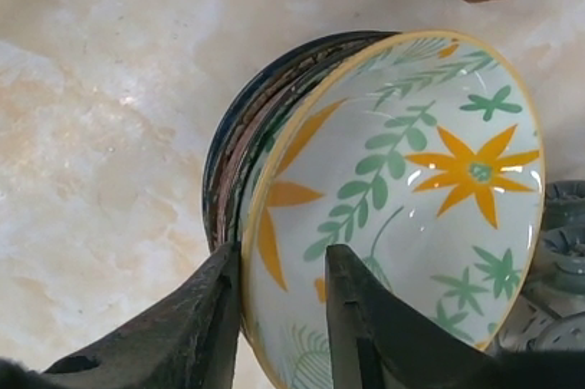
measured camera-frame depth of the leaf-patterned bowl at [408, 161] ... 0.179 meters
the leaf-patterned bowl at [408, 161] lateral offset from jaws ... 0.039 meters to the right
